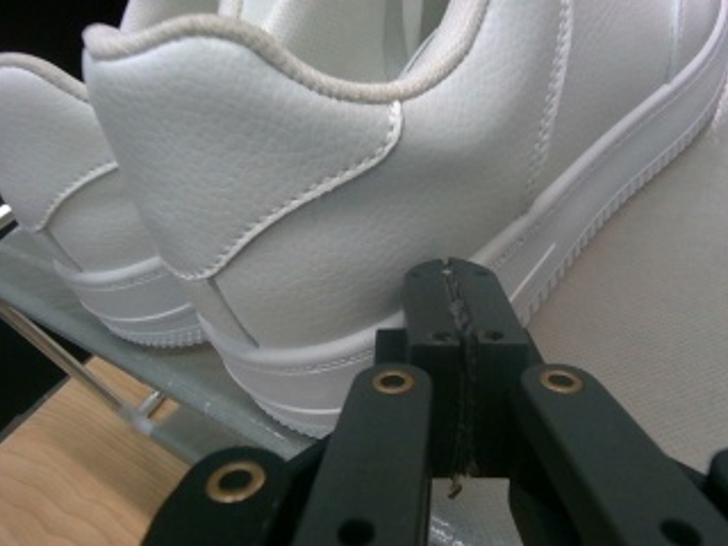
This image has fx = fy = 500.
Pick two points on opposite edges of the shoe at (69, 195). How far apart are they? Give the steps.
Physical size ≈ 9.1 cm
Edges: (0, 55), (144, 344)
Size in the image = √((144 - 0)² + (344 - 55)²) = 323 px
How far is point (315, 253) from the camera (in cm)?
8.7
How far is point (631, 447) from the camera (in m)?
0.06
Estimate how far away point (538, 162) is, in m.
0.12
